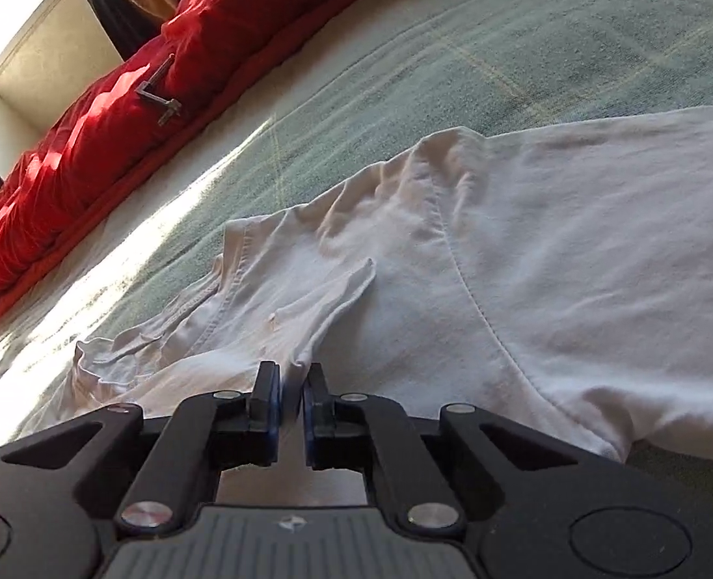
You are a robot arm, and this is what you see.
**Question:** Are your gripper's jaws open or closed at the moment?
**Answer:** They are closed on a fold of white fabric.

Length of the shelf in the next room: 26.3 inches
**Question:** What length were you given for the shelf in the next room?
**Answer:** 26.3 inches

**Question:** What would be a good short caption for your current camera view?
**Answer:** Gripper pinching a white shirt

**Question:** If you measured straight from point (438,241) to the white shirt at (602,284) with a ruler, what would you get?
**Answer:** about 2.9 inches

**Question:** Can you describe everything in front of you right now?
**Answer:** A white garment with a stitched sleeve seam lies on a pale green surface with faint lines, and my dark gripper is pinching a fold of it. Behind it is a puffy red fabric item with a small metallic object on top. Bright sunlight falls across part of the scene.

